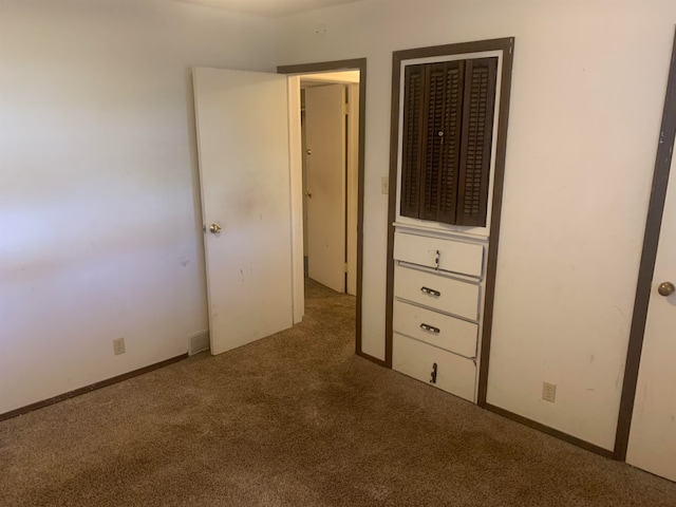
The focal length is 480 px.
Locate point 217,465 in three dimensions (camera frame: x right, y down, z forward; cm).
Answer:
(-59, 103, 235)

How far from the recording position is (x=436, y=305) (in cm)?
296

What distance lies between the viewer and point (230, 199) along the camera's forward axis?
335cm

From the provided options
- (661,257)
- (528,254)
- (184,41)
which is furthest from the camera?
(184,41)

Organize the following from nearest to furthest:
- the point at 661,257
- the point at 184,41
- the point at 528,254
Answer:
the point at 661,257
the point at 528,254
the point at 184,41

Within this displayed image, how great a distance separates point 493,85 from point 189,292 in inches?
92.7

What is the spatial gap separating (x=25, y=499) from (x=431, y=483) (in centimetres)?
181

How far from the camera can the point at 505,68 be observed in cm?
240

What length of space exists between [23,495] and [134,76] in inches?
89.3

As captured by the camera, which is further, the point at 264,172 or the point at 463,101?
the point at 264,172

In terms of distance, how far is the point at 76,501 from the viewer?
212cm

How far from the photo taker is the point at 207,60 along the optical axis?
3.22 meters

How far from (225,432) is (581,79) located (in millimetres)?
2480

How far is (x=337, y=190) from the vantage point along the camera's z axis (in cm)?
452

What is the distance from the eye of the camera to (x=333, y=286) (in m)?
4.82

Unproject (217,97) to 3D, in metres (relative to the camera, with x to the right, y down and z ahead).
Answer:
(-0.79, -1.01, 3.15)

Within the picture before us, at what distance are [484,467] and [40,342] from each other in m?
2.51

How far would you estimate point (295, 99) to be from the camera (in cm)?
366

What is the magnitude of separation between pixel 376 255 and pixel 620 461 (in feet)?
5.67

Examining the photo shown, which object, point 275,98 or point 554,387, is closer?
point 554,387

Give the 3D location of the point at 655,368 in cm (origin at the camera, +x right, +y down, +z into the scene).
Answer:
(144, 52, 220)

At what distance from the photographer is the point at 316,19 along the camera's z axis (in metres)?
3.22
